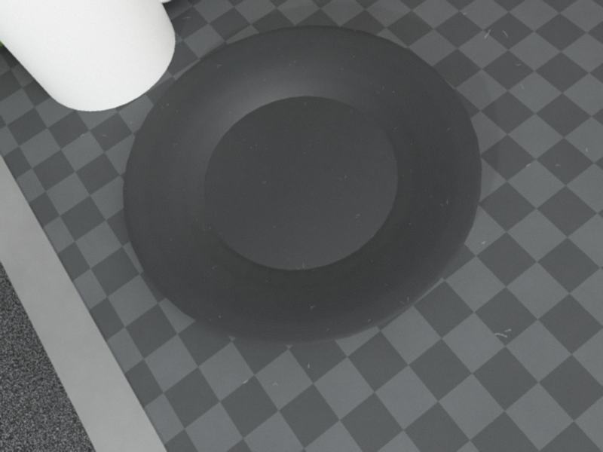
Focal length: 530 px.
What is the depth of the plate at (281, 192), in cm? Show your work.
True size ≈ 18.1 cm
Edge pixels: (134, 251), (469, 119)
Apparent size = √((469 − 134)² + (251 − 119)²) = 360 px
Depth = focal length × true size / apparent size = 530 × 18.1 / 360 = 26.6 cm
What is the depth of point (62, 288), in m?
1.167
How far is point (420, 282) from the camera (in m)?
0.242
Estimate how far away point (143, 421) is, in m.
1.034
